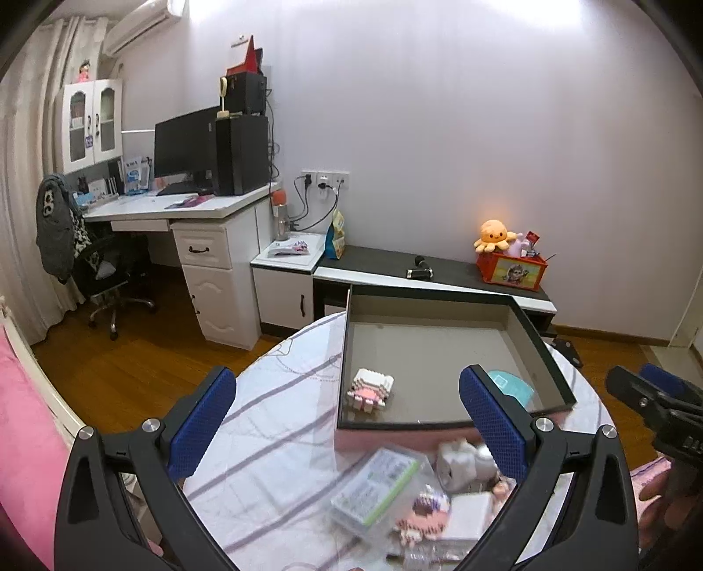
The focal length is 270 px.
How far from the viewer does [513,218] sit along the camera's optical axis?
3.915 feet

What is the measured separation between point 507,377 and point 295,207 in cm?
133.7

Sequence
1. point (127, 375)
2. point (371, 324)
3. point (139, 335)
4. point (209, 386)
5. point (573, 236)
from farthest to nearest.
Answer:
point (139, 335) → point (573, 236) → point (127, 375) → point (371, 324) → point (209, 386)

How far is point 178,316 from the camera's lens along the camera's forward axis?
57.61 inches

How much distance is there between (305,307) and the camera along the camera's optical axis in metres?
1.264

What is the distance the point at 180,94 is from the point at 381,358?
188.5 centimetres

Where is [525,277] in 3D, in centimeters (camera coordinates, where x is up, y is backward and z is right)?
(5.8, -111.7, 88.8)

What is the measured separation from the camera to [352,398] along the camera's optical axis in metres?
0.278

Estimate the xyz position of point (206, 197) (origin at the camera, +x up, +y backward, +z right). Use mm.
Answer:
(426, -1089, -642)

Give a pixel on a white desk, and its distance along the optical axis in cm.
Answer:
[176, 214], 94.4 cm

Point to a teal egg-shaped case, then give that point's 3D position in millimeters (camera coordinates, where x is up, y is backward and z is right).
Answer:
(512, 384), at (-115, -264, 200)

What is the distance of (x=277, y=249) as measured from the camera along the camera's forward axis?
4.153 feet

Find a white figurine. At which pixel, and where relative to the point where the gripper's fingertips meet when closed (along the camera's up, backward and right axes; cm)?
(459,468), offset (-12.4, -5.5, 10.2)

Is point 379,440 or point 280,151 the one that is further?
point 280,151

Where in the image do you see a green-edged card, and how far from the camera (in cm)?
(374, 488), 17.5 cm

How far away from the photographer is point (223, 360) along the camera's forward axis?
1229mm

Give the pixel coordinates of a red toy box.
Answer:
(512, 270)

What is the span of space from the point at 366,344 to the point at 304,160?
1.188 metres

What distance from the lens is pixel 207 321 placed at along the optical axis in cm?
124.6

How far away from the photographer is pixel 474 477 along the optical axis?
0.590ft

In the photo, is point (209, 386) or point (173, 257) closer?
point (209, 386)

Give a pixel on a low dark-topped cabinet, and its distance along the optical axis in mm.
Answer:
(440, 275), 1216 mm

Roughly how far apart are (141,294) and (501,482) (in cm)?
212.5
